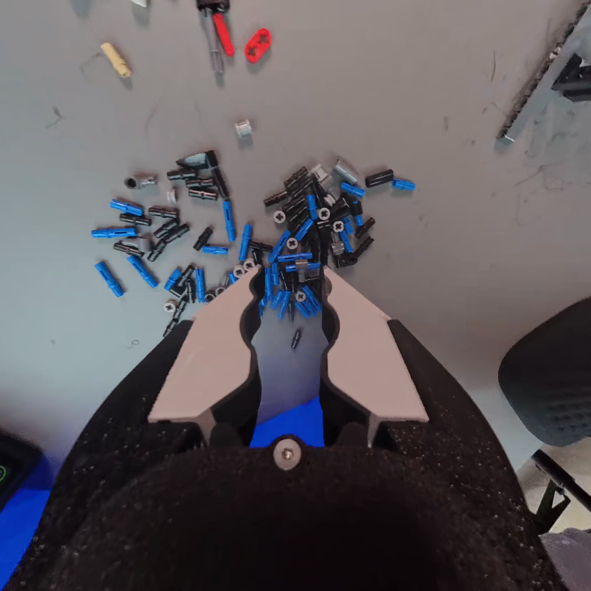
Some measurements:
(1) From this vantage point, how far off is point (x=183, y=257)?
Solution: About 16.5 centimetres.
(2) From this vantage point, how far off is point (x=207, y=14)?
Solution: About 11.7 centimetres.
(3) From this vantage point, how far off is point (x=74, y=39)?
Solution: About 11.8 centimetres.
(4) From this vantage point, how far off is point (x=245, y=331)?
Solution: About 8.9 centimetres.
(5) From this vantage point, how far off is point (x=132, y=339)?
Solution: About 18.3 centimetres.
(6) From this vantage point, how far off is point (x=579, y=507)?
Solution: About 176.8 centimetres.
